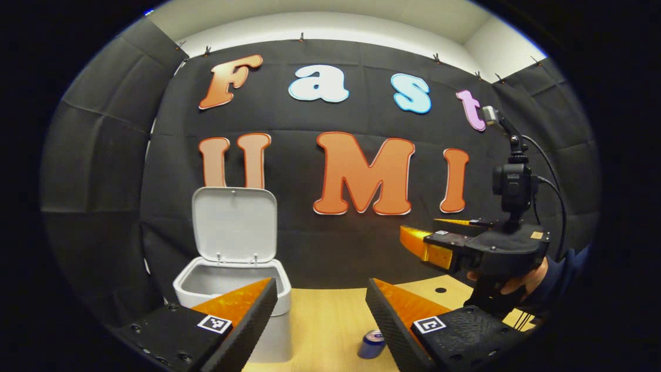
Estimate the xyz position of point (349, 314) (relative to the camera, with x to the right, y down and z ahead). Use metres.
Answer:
(0.081, 0.535, 0.537)

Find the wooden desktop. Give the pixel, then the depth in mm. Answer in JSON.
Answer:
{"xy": [325, 329], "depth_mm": 444}

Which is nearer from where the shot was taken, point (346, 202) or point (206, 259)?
point (206, 259)

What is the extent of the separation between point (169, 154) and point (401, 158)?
3.190 ft

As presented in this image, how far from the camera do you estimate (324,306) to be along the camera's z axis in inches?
23.39

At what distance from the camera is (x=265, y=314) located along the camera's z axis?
9.8 cm

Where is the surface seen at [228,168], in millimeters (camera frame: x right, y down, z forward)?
(-386, -81, 639)

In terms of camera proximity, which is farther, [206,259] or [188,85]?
[188,85]

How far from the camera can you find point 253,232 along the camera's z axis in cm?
42.7

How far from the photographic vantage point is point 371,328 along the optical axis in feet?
1.449

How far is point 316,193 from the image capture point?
0.668 meters

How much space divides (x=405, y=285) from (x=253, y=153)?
3.114ft

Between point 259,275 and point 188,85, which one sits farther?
point 188,85

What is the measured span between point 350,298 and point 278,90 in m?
1.043

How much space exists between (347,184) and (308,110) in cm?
35.3

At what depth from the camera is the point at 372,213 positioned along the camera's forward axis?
2.263 ft

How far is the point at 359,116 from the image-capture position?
2.207 feet

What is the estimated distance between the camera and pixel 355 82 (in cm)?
68.3
